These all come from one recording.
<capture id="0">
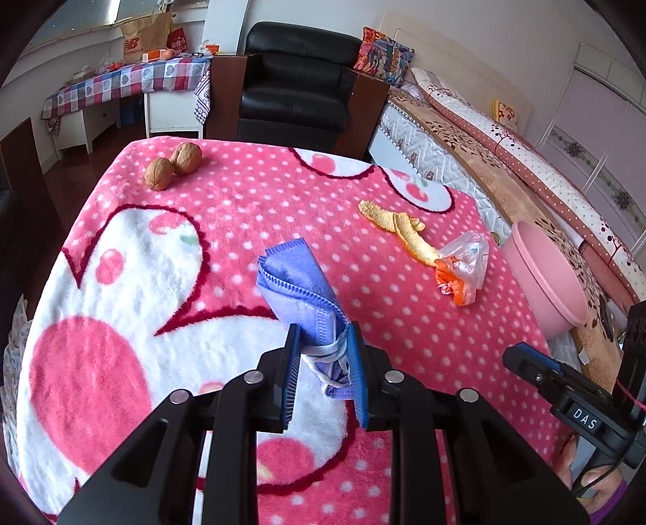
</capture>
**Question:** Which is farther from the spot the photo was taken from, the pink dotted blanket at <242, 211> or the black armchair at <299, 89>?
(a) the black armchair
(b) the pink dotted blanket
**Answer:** a

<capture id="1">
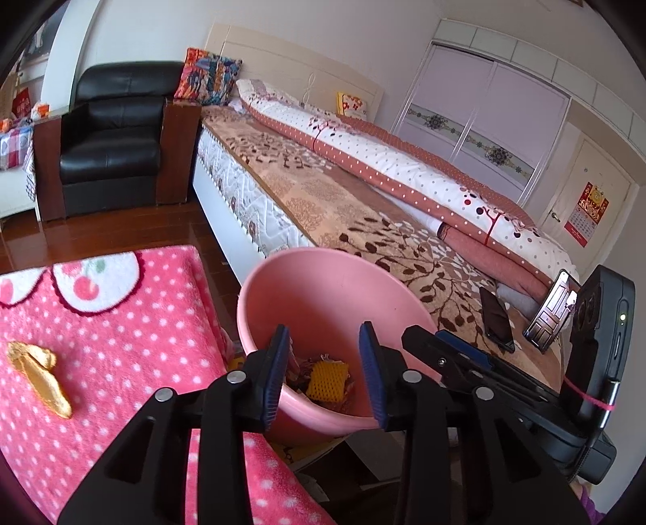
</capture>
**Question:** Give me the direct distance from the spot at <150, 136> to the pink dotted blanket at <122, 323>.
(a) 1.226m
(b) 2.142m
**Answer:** a

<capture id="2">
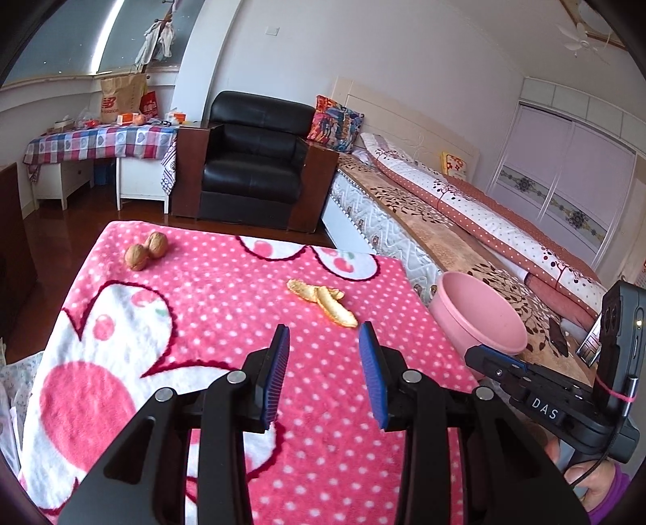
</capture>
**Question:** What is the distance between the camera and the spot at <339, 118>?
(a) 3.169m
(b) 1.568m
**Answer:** b

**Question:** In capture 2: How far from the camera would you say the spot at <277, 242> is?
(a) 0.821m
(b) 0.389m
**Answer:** b

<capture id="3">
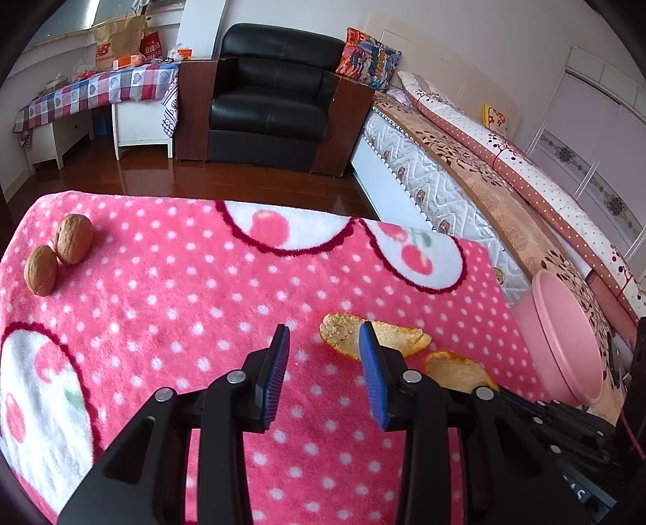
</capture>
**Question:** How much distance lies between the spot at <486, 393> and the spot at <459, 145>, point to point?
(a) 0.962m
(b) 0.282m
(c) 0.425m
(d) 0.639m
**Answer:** a

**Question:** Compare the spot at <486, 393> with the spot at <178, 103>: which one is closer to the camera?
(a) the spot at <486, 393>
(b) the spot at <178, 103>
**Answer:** a

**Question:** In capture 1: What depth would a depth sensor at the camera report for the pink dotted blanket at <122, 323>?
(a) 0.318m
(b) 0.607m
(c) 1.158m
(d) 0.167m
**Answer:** d

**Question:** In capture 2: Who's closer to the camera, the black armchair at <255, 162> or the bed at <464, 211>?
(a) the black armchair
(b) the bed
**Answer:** b

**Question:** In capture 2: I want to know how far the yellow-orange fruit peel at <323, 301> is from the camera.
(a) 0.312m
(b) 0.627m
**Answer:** a

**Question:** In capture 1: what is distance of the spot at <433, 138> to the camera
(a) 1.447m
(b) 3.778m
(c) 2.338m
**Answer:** c

